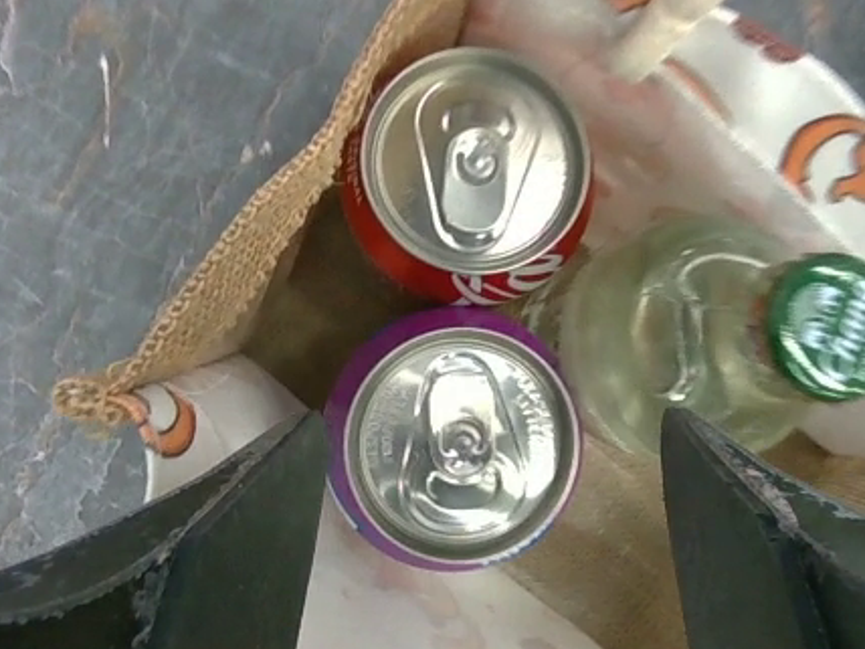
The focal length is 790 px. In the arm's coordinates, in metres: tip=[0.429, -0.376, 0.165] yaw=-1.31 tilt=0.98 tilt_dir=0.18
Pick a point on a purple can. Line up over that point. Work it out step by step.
Purple can: at (453, 437)
Spot straight below the gripper: (472, 415)
Gap right in the image: about -0.004 m
Gap up in the image: about -0.005 m
Image right, in the arm's axes = (cos(yaw), sin(yaw)) = (cos(-1.31), sin(-1.31)) = (0.258, -0.966)
Image up, in the arm's axes = (-sin(yaw), cos(yaw)) = (0.966, 0.258)
Move = gap right * image right + gap up * image up = -0.004 * (0.258, -0.966) + (-0.005) * (0.966, 0.258) = (-0.006, 0.003) m
Goal = tip + move = (0.429, -0.376) + (-0.006, 0.003) = (0.423, -0.373) m
Distance to move = sqrt((-0.006)^2 + 0.003^2) = 0.007 m
Lined up before moving (within 0.02 m)? 0.007 < 0.02, so yes
